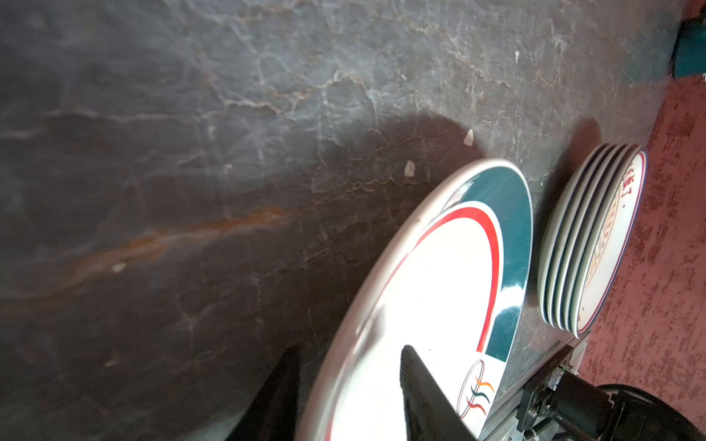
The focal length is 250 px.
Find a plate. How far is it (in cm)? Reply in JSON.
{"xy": [611, 230], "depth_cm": 28.7}
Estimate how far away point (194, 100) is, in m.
0.06
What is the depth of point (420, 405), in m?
0.07
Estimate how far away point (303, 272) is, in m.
0.10
